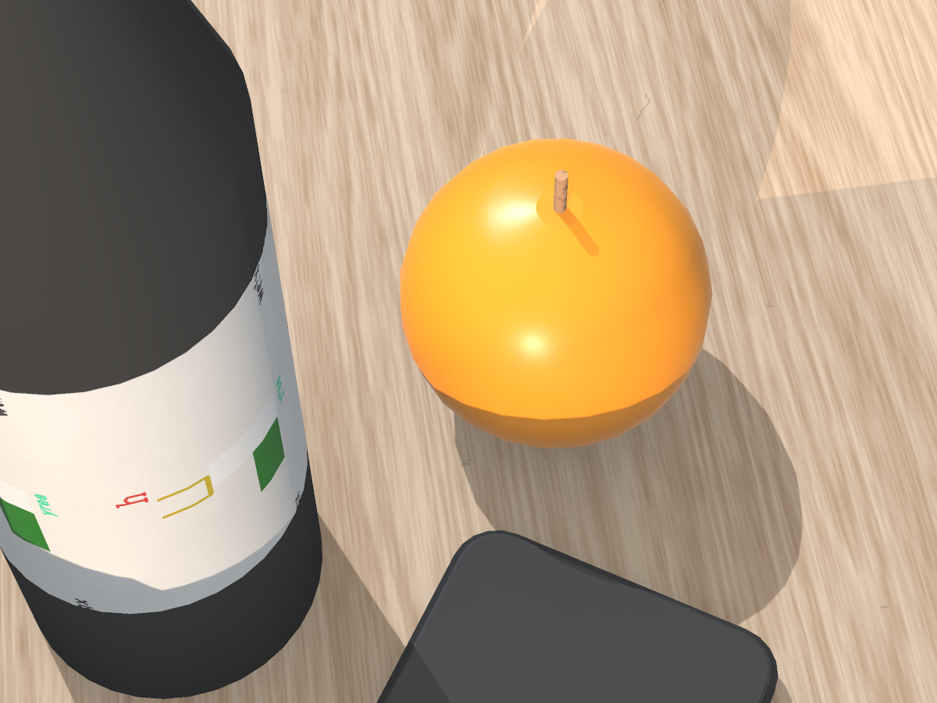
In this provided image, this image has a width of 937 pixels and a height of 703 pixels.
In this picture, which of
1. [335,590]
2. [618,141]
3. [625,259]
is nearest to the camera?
[625,259]

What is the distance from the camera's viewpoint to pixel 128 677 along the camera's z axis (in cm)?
35.8

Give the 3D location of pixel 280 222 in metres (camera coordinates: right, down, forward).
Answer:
(-0.043, -0.030, 0.428)

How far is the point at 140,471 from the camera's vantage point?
11.46 inches

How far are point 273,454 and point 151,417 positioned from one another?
42 millimetres

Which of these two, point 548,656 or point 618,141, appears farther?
point 618,141

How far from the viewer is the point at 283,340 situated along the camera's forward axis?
1.012ft

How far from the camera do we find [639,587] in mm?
370

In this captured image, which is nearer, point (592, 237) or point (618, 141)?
point (592, 237)

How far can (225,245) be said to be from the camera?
265 millimetres

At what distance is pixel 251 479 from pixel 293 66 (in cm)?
16.5

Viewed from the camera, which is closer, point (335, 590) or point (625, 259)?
point (625, 259)

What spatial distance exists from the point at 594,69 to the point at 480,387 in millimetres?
121

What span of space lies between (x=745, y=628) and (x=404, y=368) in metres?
0.092

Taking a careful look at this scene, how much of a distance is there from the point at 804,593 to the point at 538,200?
0.097 meters

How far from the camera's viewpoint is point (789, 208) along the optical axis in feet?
1.407

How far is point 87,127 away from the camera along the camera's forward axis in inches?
9.33

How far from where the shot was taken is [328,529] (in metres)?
0.386

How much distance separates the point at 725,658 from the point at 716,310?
0.087 meters

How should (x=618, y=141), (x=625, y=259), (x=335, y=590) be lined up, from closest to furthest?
(x=625, y=259) → (x=335, y=590) → (x=618, y=141)

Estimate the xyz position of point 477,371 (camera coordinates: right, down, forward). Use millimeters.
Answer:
(2, 4, 359)

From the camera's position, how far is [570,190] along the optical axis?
35.9 centimetres

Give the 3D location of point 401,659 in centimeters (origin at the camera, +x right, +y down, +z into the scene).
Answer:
(-1.3, 6.0, 36.2)
